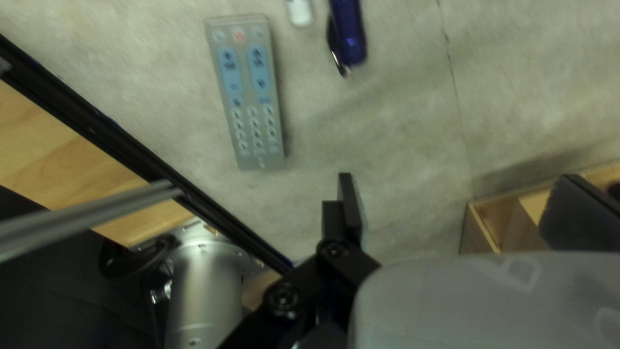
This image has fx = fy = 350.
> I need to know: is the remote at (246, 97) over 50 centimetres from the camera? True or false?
False
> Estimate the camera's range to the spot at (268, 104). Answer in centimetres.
30.7 centimetres or so.
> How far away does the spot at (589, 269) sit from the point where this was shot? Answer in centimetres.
Estimated at 7.7 centimetres.
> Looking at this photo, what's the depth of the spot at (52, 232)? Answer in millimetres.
235 millimetres, roughly.
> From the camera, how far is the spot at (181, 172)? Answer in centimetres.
38.7 centimetres or so.
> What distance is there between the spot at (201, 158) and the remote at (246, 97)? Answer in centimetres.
I'd say 11.0 centimetres.
